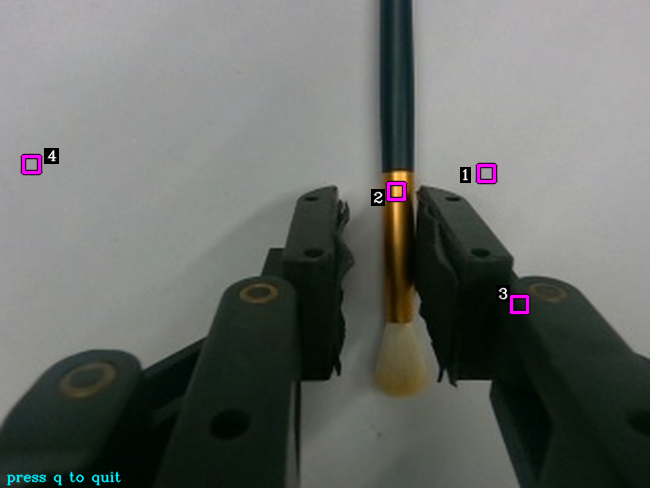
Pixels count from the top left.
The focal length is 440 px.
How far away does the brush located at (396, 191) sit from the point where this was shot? roughly 4.2 inches
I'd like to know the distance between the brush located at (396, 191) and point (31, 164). roughly 3.5 inches
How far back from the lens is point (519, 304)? roughly 2.7 inches
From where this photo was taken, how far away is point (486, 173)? roughly 4.4 inches
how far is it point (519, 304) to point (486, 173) roughly 2.1 inches
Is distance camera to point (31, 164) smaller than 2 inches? nope
